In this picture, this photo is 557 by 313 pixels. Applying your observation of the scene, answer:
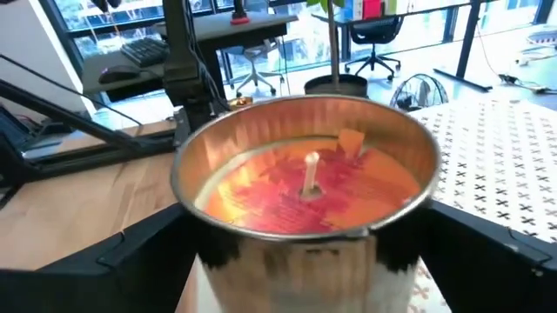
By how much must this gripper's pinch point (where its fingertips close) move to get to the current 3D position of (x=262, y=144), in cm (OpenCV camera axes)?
(-2.0, -2.3, 0.7)

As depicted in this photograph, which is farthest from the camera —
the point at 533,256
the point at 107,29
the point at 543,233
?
the point at 107,29

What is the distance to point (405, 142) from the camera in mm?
99

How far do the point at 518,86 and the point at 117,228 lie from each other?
3.356 metres

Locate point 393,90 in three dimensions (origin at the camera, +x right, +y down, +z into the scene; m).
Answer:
(1.133, -0.678, 2.912)

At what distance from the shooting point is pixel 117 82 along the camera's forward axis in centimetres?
86.8

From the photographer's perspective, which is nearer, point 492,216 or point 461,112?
point 492,216

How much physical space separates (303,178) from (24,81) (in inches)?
144.80

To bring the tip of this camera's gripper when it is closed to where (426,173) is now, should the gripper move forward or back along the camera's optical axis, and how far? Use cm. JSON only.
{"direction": "back", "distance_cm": 2.0}

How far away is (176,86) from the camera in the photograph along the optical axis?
517mm

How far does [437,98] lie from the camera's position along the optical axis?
165.4 cm

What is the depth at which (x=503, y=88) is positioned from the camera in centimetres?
259.4

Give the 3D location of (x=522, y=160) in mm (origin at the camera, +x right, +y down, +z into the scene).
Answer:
(170, 3, 199)

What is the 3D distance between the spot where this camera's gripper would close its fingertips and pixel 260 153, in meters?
0.028

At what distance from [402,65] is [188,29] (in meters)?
3.373

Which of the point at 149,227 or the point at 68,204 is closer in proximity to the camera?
the point at 149,227

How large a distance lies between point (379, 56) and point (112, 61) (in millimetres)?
3050

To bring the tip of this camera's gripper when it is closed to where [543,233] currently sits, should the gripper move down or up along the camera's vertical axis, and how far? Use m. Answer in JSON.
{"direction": "down", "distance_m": 0.023}

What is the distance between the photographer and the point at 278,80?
11.222ft

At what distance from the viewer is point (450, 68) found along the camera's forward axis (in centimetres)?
313.5

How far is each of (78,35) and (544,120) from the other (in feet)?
12.447

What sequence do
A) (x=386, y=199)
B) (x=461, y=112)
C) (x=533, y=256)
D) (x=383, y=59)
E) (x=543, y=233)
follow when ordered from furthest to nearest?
1. (x=383, y=59)
2. (x=461, y=112)
3. (x=543, y=233)
4. (x=386, y=199)
5. (x=533, y=256)

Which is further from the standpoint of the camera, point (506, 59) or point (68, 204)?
point (506, 59)

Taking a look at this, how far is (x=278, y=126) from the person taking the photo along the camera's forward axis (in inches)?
4.60

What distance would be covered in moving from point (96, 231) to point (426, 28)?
4.178 metres

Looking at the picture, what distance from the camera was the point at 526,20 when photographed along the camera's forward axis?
3.959m

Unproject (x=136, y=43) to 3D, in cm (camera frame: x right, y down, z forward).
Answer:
(-66.3, -50.7, 125.0)
